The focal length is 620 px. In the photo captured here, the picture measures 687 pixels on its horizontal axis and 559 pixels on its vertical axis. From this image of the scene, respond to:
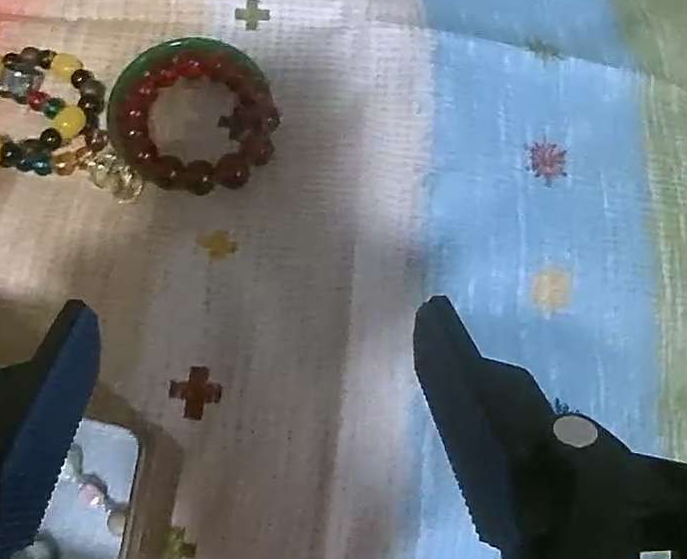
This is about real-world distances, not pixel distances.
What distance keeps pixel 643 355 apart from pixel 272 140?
188 millimetres

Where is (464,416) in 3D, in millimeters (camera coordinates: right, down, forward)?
(20, 23, 97)

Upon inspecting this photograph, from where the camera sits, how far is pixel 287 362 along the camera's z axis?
0.224 m

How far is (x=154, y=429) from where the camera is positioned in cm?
21.1

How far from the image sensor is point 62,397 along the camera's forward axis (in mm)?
94

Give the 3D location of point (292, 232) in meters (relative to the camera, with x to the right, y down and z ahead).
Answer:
(-0.020, -0.019, 0.239)

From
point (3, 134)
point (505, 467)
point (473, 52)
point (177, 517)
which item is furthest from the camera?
point (473, 52)

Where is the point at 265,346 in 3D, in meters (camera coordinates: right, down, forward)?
(-0.028, 0.025, 0.225)

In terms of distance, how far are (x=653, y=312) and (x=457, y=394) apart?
0.196 metres

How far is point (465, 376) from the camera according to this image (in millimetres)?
99

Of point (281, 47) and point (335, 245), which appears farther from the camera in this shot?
point (281, 47)

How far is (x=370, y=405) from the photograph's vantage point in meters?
0.222

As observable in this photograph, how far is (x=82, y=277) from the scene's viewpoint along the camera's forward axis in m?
0.222

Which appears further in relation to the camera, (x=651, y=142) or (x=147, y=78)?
(x=651, y=142)

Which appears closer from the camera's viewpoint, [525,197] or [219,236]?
[219,236]

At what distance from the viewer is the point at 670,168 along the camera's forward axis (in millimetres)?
276

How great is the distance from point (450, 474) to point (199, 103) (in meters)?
0.183

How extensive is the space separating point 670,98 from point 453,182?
14.6cm

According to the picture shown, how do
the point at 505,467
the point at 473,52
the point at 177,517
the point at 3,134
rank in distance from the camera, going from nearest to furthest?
1. the point at 505,467
2. the point at 177,517
3. the point at 3,134
4. the point at 473,52

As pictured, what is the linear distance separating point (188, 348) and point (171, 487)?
0.052m

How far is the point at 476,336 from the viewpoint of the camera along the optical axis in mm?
238

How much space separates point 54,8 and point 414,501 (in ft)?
0.893

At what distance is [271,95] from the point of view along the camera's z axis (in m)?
0.255
